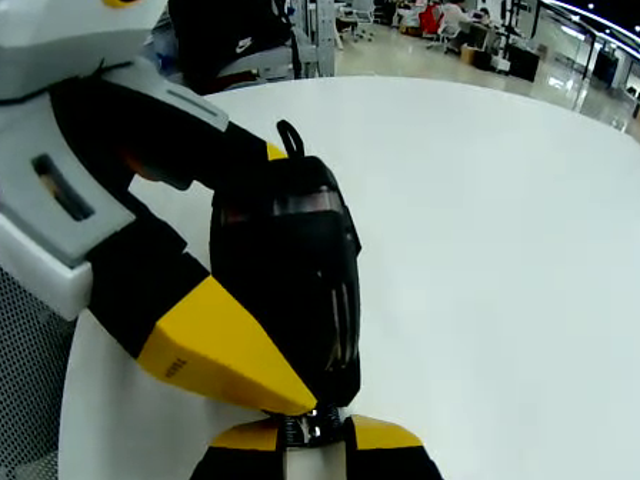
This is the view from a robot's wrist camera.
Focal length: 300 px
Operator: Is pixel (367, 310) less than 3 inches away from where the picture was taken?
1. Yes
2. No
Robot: 2
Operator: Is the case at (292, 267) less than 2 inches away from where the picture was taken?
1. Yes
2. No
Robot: 2
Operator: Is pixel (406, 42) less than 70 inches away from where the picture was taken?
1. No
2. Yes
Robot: 1
